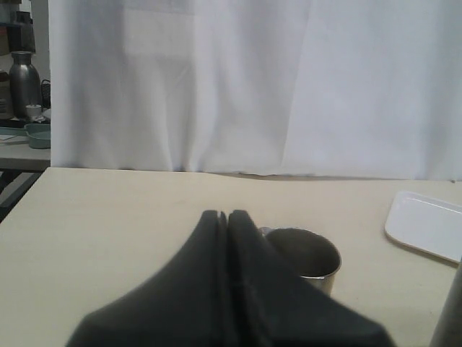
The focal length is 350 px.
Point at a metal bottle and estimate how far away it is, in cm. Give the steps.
Position in the image: (24, 79)
Opposite edges: (22, 51), (27, 105)
Size in the image = sqrt((27 - 22)**2 + (105 - 51)**2) = 54 px
True size ~ 15.4 cm
Distance = focal length * true size / size in the image = 350 * 15.4 / 54 = 99.8 cm
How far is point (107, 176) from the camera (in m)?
0.680
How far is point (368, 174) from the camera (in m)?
0.753
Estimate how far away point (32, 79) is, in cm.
101.5
